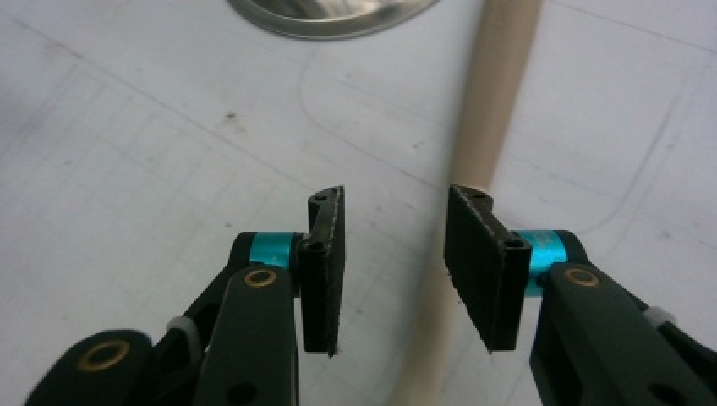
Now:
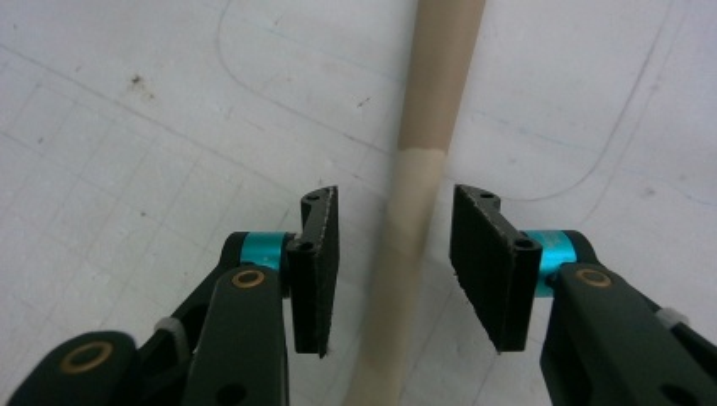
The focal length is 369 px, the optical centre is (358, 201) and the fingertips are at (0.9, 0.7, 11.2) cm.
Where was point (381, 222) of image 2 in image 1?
[428, 245]
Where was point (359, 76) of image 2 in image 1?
[415, 123]
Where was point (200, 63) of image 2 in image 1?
[283, 105]
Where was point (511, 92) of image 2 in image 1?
[544, 143]
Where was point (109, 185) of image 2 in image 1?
[201, 199]
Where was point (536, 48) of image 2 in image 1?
[568, 108]
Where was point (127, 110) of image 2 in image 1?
[221, 140]
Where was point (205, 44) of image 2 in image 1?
[288, 90]
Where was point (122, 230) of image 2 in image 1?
[210, 237]
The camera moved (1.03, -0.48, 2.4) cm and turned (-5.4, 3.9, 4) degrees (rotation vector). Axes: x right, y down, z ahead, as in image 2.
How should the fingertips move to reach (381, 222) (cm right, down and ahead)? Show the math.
Same point in image 1: (428, 245)
Lens distortion: small
Without the rotation = (428, 245) rotated by (5.4, -3.9, -4) degrees = (404, 206)
Shift in x = 404 - 381 = 23 px
Pixels from centre = 404 - 358 = 46 px
Depth = (focal length × move right - pixels from centre × move ahead) / shift = (369 × 1.03 - 46 × 2.4) / 23 = (380.07 - 110.4) / 23 = 269.67 / 23 = 11.7 cm
Right of the camera = (x - centre x) × depth / focal length = (381 - 358) × 11.7 / 369 = 0.7 cm
Down from the camera = (y - centre y) × depth / focal length = (222 - 201) × 11.7 / 369 = 0.7 cm
Offset = (right, down, depth) - fingertips = (0.7, 0.7, 11.7) - (0.9, 0.7, 11.2) = (-0.2, 0.0, 0.5) cm
Between the fingers? yes
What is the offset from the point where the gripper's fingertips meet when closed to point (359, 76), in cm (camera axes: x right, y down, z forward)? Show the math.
Same point in image 1: (415, 123)
Lens distortion: small
Without the rotation = (415, 123) rotated by (5.4, -3.9, -4) degrees = (384, 84)
Shift in x = 384 - 359 = 25 px
Pixels from centre = 384 - 358 = 26 px
Depth = (focal length × move right - pixels from centre × move ahead) / shift = (369 × 1.03 - 26 × 2.4) / 25 = (380.07 - 62.4) / 25 = 317.67 / 25 = 12.7 cm
Right of the camera = (x - centre x) × depth / focal length = (359 - 358) × 12.7 / 369 = 0.0 cm
Down from the camera = (y - centre y) × depth / focal length = (76 - 201) × 12.7 / 369 = -4.3 cm
Offset = (right, down, depth) - fingertips = (0.0, -4.3, 12.7) - (0.9, 0.7, 11.2) = (-0.9, -5.0, 1.5) cm
Between the fingers? no
